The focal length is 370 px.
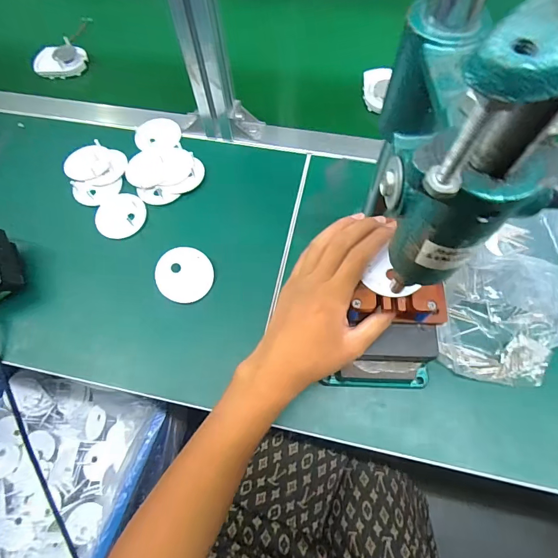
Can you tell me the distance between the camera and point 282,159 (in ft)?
1.664

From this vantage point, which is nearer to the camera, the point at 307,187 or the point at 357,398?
the point at 357,398

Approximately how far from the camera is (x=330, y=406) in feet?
1.246

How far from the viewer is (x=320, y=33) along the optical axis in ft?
2.778

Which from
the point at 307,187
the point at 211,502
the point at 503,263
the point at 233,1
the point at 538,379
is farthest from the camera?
the point at 233,1

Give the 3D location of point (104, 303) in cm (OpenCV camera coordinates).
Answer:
(-20.0, 2.8, 42.9)

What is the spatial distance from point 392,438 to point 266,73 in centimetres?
85.8

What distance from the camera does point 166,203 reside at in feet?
1.567

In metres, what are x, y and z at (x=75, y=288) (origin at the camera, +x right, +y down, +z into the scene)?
(-0.233, 0.011, 0.429)

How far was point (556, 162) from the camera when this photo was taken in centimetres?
15.7

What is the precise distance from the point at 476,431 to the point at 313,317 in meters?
0.211

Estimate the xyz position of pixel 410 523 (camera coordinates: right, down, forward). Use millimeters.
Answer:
(166, 308, 472)

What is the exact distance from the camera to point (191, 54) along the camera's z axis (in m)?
0.407

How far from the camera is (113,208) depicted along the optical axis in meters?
0.468

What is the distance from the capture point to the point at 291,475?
1.502ft

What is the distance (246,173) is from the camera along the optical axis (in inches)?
19.96

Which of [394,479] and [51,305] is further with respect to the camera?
[394,479]

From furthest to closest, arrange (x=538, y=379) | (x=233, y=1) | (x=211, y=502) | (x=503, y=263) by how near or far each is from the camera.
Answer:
(x=233, y=1)
(x=503, y=263)
(x=538, y=379)
(x=211, y=502)

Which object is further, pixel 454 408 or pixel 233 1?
pixel 233 1

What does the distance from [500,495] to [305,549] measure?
2.635 feet

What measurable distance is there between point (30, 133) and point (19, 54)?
1.571 ft

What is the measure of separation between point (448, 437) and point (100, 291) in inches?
15.77

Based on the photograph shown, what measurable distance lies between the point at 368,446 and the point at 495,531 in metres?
0.868
